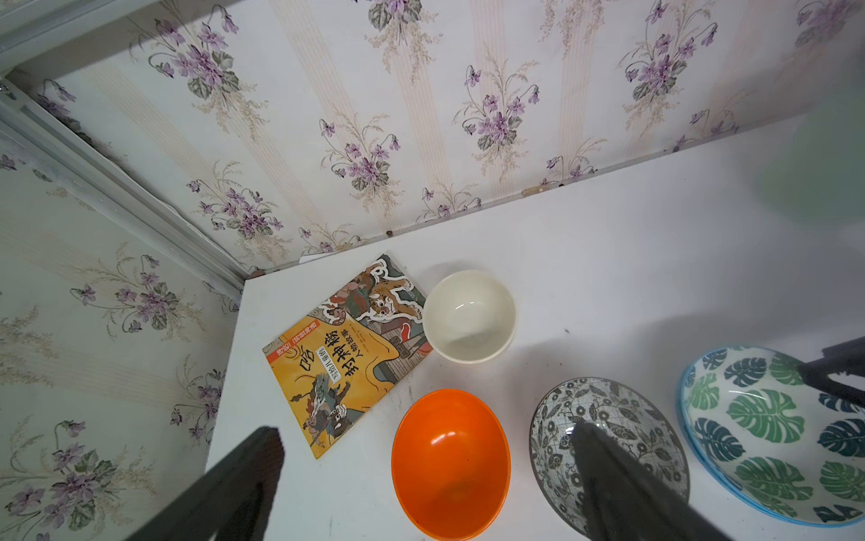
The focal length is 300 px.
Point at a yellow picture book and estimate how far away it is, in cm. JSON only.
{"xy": [347, 351], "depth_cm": 43.6}
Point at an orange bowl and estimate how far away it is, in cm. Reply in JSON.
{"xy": [450, 463], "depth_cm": 32.0}
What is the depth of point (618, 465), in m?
0.074
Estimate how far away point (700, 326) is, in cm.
35.1
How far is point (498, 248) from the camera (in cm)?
47.8
